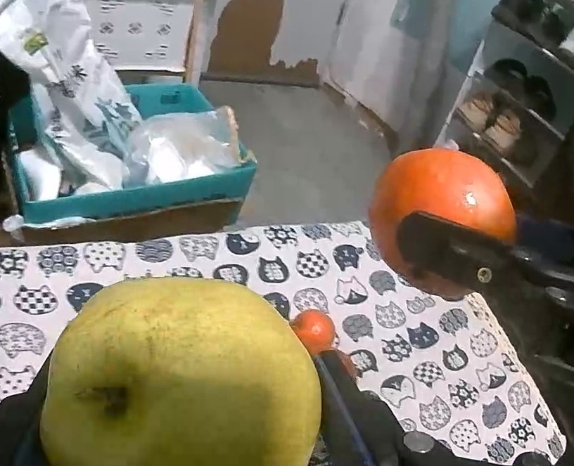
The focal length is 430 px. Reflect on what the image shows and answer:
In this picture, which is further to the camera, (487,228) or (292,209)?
(292,209)

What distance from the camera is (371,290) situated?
529 mm

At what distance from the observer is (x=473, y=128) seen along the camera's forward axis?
3.840 feet

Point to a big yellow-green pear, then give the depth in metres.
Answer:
(181, 405), 0.070 metres

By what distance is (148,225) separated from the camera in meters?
0.59

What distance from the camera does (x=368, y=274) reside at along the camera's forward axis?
540 mm

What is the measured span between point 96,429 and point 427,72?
1.64 metres

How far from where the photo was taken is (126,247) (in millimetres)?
420

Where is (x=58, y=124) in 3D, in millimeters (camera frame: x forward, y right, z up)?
(523, -310, 155)

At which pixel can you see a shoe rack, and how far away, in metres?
[540, 78], 1.051 metres

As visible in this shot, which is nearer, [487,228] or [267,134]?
[487,228]

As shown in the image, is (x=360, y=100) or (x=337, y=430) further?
(x=360, y=100)

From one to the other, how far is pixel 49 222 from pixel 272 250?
0.28 m

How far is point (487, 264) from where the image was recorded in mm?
121

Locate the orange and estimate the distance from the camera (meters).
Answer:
(439, 196), 0.151 meters

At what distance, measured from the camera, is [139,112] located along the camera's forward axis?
0.73 m

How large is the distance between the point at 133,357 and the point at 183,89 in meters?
0.77

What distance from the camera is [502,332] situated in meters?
0.52

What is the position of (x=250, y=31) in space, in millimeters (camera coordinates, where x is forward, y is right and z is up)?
(1662, -119, 836)

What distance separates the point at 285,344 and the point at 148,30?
0.76m
